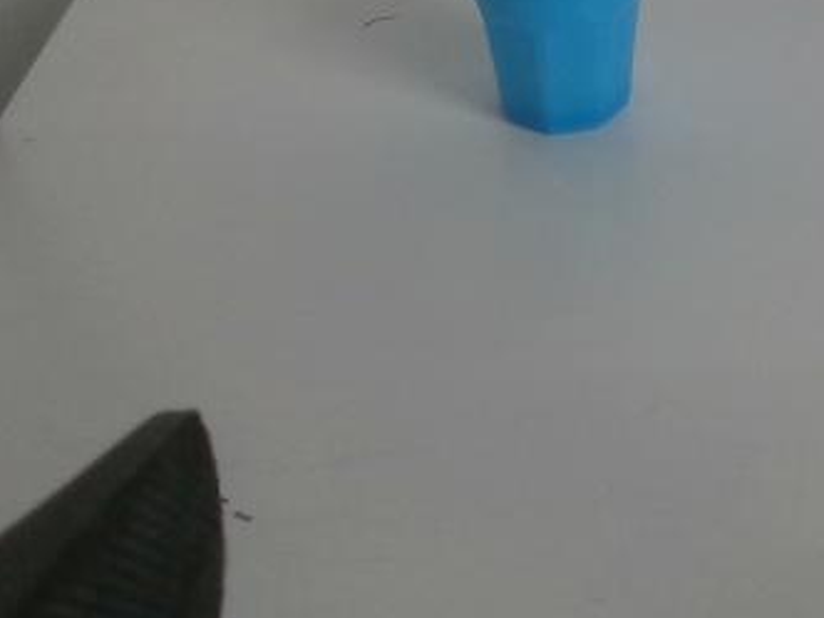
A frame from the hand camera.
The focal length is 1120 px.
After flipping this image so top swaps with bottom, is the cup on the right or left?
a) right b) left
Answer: a) right
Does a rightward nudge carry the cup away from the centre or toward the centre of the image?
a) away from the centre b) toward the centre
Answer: a) away from the centre
